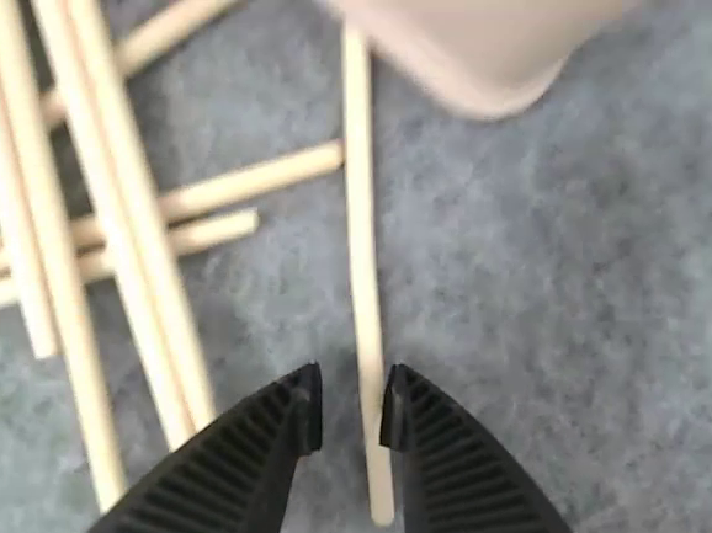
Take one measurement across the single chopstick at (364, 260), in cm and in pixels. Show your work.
True size ≈ 11.6 cm
Opposite edges: (352, 29), (379, 526)
Size in the image = sqrt((379 - 352)^2 + (526 - 29)^2) = 498 px
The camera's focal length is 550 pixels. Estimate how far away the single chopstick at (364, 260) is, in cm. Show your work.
Distance = focal length * true size / size in the image = 550 * 11.6 / 498 = 12.8 cm
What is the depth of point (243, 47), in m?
0.12
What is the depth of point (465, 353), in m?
0.14
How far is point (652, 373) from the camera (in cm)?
14.7
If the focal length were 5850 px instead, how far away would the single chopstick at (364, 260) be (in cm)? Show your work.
Distance = focal length * true size / size in the image = 5850 * 11.6 / 498 = 136.3 cm
